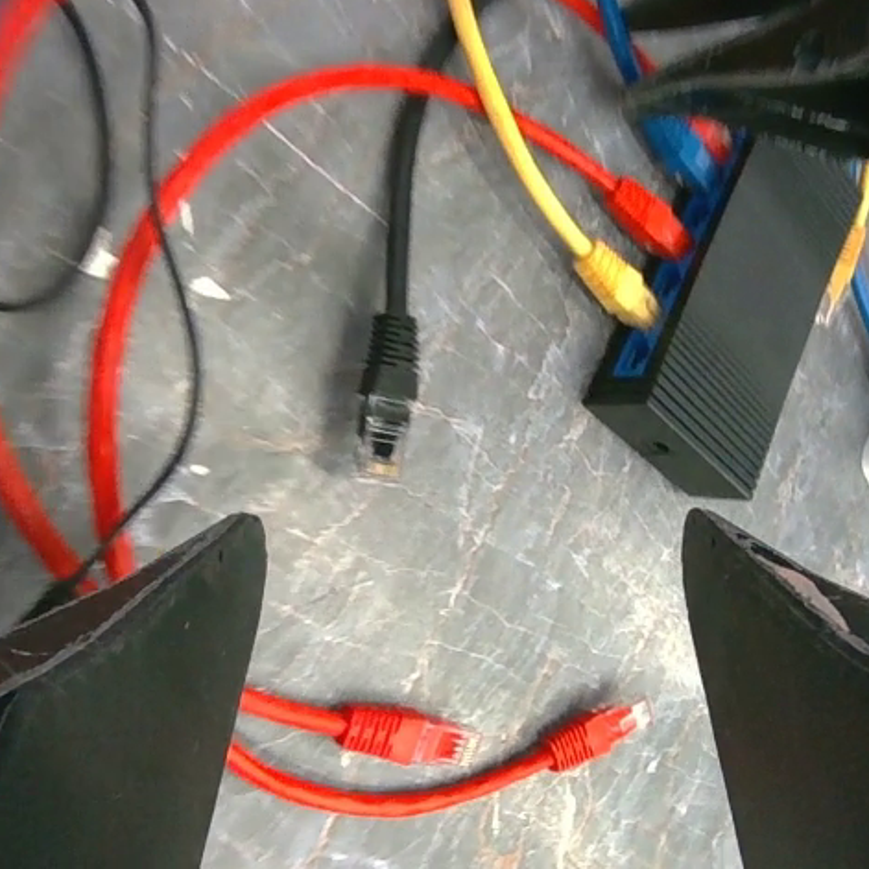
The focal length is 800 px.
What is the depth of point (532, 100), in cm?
24.6
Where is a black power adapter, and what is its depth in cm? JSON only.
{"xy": [692, 380], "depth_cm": 26.1}
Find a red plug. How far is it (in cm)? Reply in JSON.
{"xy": [642, 214], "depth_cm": 25.9}
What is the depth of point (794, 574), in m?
0.11
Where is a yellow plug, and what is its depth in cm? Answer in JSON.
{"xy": [615, 283], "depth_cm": 25.2}
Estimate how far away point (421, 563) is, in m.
0.23
